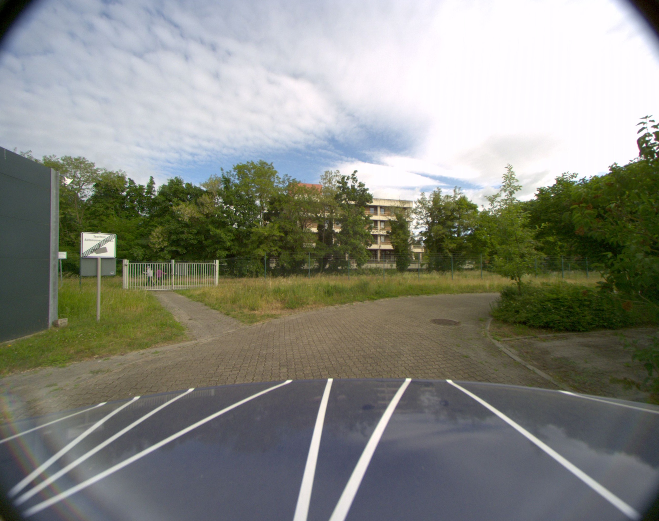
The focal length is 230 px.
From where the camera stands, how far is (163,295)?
45.4 feet

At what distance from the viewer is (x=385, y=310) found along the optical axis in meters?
8.82

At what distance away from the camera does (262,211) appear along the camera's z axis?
30.6 meters

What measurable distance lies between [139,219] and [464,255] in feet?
136

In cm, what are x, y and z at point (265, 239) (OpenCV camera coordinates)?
(-732, -270, 2592)

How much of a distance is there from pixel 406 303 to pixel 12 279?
457 inches

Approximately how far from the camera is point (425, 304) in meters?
10.1

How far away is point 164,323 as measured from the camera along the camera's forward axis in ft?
21.2

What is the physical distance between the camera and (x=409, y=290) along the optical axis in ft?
42.7

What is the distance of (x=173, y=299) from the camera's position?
1205 cm

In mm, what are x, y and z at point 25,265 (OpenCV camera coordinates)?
(-6413, 62, 4868)

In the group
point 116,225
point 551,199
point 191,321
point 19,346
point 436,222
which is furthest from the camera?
point 436,222

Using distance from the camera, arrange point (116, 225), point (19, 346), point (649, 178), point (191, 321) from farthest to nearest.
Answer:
point (116, 225) → point (191, 321) → point (19, 346) → point (649, 178)

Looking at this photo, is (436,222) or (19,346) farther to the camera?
(436,222)

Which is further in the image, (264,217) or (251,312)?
(264,217)

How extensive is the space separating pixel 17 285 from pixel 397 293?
12.4 m

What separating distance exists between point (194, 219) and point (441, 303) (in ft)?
85.8

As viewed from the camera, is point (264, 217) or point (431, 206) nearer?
point (264, 217)

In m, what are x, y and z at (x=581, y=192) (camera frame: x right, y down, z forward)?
(8.62, -2.44, 7.95)

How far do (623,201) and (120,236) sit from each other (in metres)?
33.8

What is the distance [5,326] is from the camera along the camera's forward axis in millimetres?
4518

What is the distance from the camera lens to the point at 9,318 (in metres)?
4.53

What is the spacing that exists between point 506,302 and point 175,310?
11.2 m
